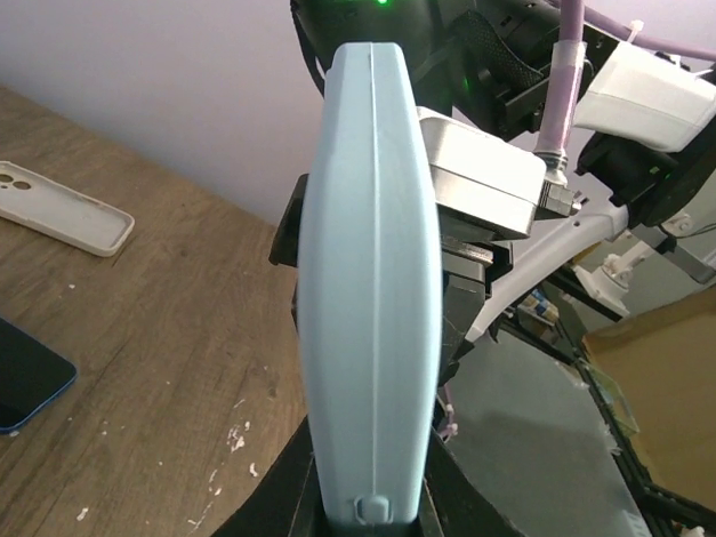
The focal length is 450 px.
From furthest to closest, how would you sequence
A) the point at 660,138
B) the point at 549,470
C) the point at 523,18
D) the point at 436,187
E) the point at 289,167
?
the point at 289,167
the point at 549,470
the point at 660,138
the point at 523,18
the point at 436,187

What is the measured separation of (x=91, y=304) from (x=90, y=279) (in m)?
0.034

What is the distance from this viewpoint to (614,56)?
25.7 centimetres

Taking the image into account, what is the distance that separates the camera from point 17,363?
34.7cm

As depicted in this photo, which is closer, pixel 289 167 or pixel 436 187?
pixel 436 187

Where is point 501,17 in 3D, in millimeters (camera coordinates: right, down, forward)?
(75, -130, 232)

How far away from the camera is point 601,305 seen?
4.384ft

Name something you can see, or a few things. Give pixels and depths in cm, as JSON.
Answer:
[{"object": "dark phone", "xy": [21, 391], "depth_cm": 33.4}, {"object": "beige empty case", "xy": [61, 207], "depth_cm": 49.3}]

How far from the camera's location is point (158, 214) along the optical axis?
58.1 cm

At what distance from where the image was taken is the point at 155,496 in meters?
0.336

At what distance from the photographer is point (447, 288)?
0.589 ft

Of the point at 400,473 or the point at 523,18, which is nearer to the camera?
the point at 400,473

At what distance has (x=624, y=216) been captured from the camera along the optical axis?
401 millimetres

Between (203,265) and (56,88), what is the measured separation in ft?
1.239

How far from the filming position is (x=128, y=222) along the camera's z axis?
53.0 cm

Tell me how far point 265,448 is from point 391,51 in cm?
40.5

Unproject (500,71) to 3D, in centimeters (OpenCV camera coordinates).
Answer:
(7.1, -9.8, 22.1)

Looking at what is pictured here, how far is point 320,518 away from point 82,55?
0.765 m
